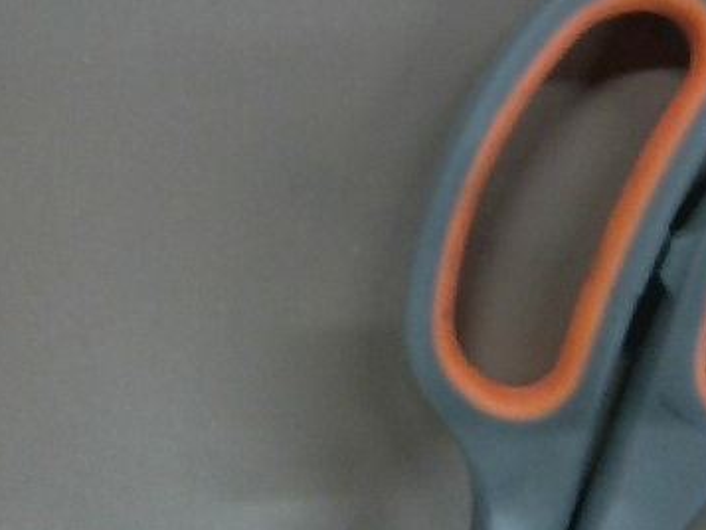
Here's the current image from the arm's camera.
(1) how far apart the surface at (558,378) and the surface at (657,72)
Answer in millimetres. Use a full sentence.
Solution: The estimated distance from the surface at (657,72) to the surface at (558,378) is 48 mm.
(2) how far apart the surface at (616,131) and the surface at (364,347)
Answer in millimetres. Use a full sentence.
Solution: The estimated distance from the surface at (364,347) to the surface at (616,131) is 51 mm.
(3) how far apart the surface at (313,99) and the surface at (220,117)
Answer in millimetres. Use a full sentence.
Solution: The estimated distance from the surface at (220,117) to the surface at (313,99) is 14 mm.
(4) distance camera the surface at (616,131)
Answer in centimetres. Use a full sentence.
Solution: From where the picture was taken, the surface at (616,131) is about 13.6 cm away.
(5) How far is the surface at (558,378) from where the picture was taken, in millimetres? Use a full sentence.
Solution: From the viewpoint of this photo, the surface at (558,378) is 132 mm away.
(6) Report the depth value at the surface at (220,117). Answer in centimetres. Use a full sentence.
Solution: The surface at (220,117) lies at roughly 14.3 cm from the camera.
